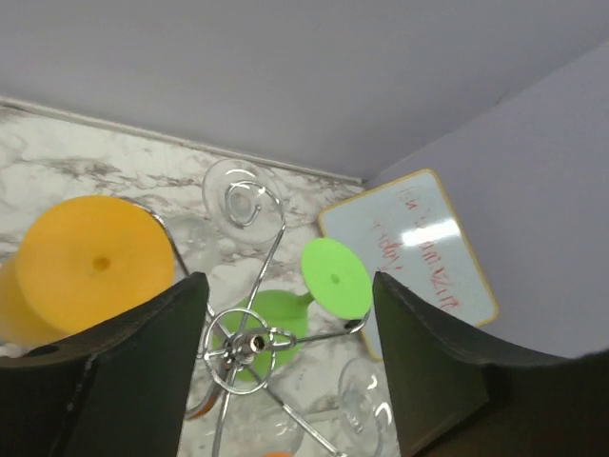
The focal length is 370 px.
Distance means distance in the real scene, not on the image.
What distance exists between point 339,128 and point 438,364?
0.764 metres

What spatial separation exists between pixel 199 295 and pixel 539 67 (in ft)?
2.855

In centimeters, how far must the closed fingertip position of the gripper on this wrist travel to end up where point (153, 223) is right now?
11.3

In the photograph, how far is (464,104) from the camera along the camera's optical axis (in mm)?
819

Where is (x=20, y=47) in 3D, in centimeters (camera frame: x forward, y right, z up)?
(45.1, -35.1, 22.7)

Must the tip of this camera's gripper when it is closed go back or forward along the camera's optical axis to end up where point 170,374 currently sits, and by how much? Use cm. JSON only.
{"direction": "back", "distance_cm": 4.5}

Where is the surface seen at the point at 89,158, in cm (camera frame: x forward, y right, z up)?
(56.1, -33.1, 11.3)

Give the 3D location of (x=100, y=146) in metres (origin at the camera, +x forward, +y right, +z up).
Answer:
(0.579, -0.325, 0.136)

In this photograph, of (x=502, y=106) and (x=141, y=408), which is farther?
(x=502, y=106)

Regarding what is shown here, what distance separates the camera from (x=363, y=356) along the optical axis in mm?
799

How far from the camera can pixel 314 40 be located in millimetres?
545

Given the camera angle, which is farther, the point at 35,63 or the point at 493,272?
the point at 493,272

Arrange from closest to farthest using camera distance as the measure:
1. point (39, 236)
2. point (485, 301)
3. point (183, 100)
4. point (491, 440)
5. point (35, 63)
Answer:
point (491, 440) → point (39, 236) → point (35, 63) → point (183, 100) → point (485, 301)

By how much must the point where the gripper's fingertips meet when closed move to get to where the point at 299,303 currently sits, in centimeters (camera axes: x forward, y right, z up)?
(19.7, -0.1, -4.6)

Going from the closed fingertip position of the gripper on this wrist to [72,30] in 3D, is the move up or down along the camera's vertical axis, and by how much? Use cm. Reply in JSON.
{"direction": "up", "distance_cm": 26.3}

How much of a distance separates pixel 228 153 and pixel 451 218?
490 mm

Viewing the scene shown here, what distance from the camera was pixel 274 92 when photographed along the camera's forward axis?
0.639 m

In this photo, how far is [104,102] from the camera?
1.871ft

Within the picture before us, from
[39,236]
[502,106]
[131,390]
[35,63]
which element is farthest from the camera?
[502,106]

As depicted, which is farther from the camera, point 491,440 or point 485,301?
point 485,301

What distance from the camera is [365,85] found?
67.5cm

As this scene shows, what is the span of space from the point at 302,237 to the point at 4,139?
1.721ft

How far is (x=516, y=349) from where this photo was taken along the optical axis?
0.074 m

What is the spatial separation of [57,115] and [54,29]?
14.8cm

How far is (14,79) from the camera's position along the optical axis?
1.622 ft

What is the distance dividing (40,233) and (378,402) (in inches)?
9.73

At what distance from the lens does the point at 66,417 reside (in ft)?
0.198
